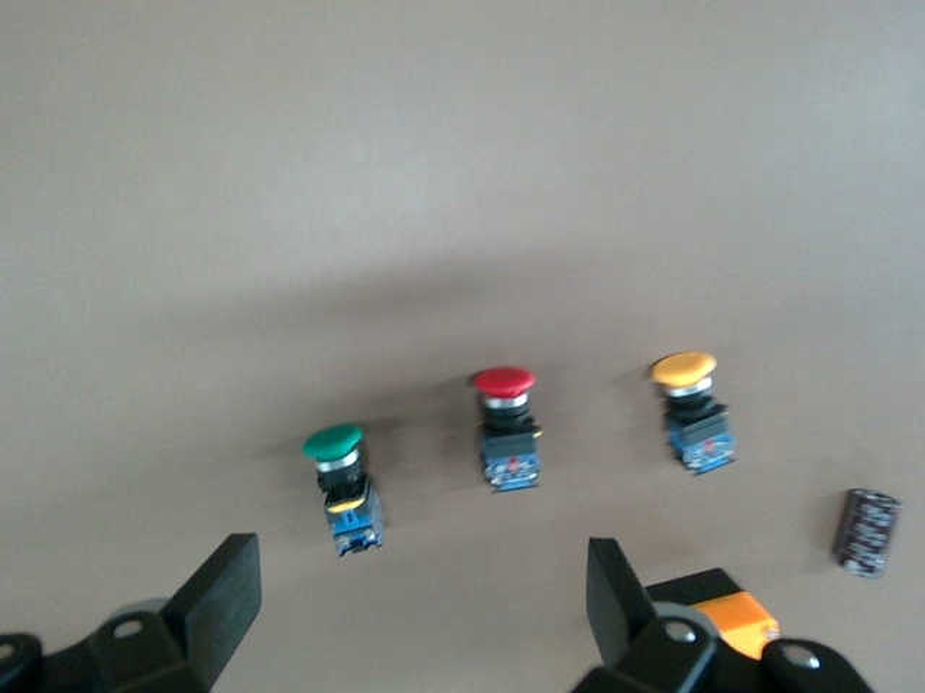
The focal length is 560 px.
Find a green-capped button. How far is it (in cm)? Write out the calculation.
Location: (333, 443)
Endpoints: (303, 449), (361, 437)
Span in the image = sqrt((361 - 303)**2 + (449 - 437)**2) = 59 px
True span ~ 3.8 cm
Depth = focal length * true span / span in the image = 560 * 3.8 / 59 = 36.1 cm
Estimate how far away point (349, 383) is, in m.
0.37
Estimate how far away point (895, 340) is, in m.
0.41
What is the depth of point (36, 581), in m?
0.38
